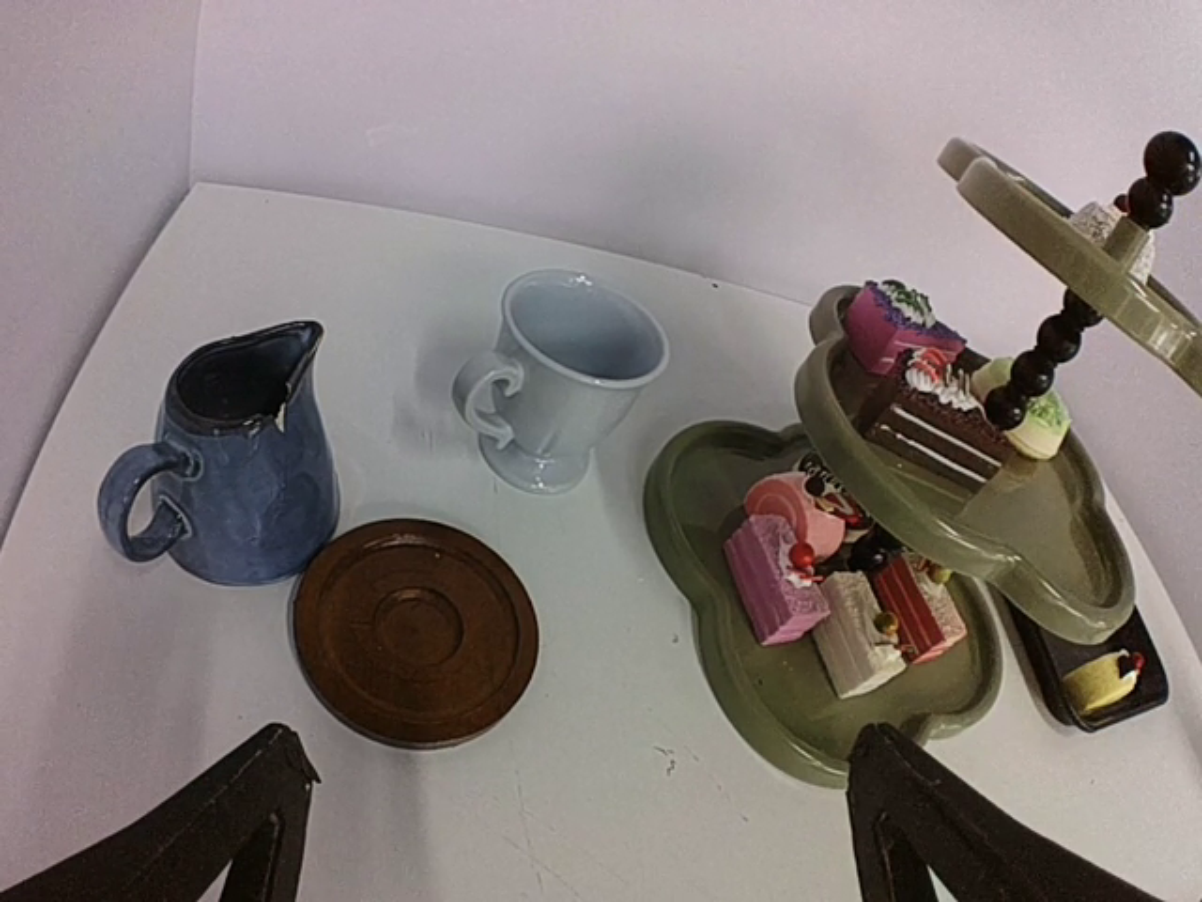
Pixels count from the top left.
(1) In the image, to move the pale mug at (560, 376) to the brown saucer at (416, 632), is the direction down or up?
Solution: down
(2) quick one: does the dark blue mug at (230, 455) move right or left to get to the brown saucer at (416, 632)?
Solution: right
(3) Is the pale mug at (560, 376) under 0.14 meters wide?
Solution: yep
